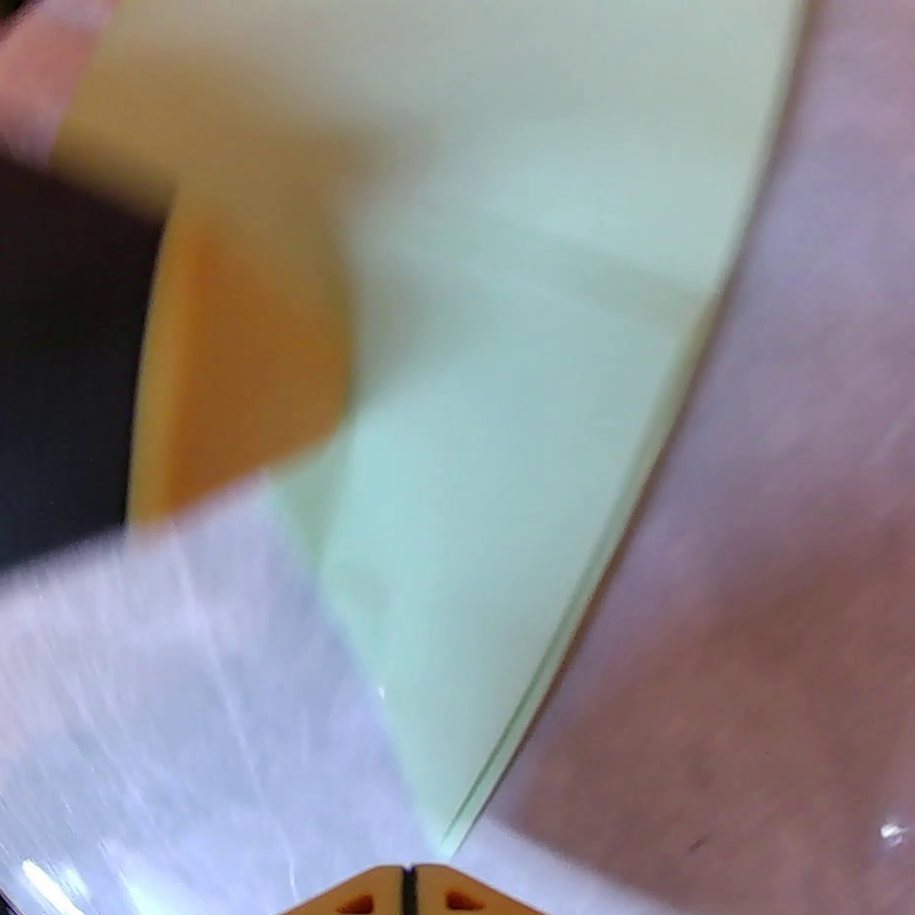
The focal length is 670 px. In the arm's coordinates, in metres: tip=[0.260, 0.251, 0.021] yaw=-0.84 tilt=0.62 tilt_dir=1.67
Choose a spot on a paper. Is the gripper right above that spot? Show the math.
Paper: at (525, 188)
Spot straight below the gripper: (466, 815)
Offset right in the picture ~ 0.011 m
Offset up in the picture ~ 0.100 m
Picture right, in the arm's axes = (cos(yaw), sin(yaw)) = (cos(-0.84), sin(-0.84)) = (0.667, -0.745)
Picture up, in the arm's axes = (-sin(yaw), cos(yaw)) = (0.745, 0.667)
Move = offset right * picture right + offset up * picture up = 0.011 * (0.667, -0.745) + 0.100 * (0.745, 0.667) = (0.082, 0.059) m
Target = tip + move = (0.260, 0.251) + (0.082, 0.059) = (0.342, 0.310) m
Length of the move = sqrt(0.082**2 + 0.059**2) = 0.101 m
Lined up (within 0.02 m)? 0.101 >= 0.02, so no
